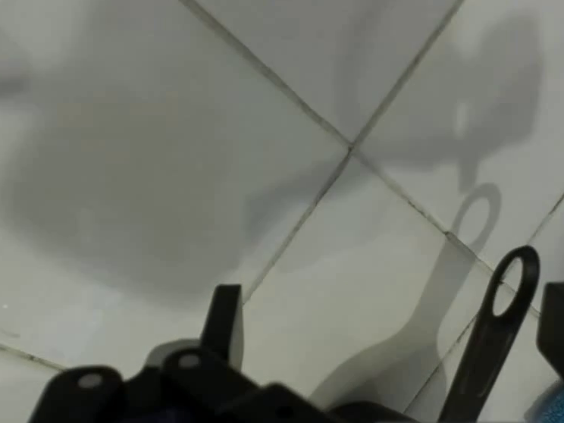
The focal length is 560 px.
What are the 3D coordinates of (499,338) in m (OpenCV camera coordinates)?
(0.083, 0.049, 0.210)

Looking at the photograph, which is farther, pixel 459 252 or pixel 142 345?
pixel 459 252

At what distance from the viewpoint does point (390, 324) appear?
23.6cm

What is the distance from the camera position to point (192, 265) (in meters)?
0.187

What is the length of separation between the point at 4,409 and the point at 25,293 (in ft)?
0.135

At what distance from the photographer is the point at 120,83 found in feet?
0.520

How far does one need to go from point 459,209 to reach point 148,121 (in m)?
0.132

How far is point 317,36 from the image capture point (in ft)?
0.586

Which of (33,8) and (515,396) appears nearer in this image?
(33,8)

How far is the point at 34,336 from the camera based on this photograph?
0.172m

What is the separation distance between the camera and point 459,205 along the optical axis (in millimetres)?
229

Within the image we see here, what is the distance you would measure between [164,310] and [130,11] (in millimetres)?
94

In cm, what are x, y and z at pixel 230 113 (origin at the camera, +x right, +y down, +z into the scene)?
(-1.6, -3.1, 17.5)

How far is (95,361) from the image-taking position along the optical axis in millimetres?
184

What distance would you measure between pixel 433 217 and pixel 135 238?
4.68 inches

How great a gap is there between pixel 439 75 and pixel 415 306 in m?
0.097

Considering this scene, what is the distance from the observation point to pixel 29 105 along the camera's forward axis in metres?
0.151

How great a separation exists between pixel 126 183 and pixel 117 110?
22 millimetres

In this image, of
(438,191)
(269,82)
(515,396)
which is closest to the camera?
(269,82)

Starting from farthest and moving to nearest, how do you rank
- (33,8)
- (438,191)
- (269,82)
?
(438,191)
(269,82)
(33,8)

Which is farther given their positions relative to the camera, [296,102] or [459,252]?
[459,252]

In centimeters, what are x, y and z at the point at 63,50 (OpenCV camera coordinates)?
(-5.8, -4.3, 15.0)

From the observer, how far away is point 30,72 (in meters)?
0.149
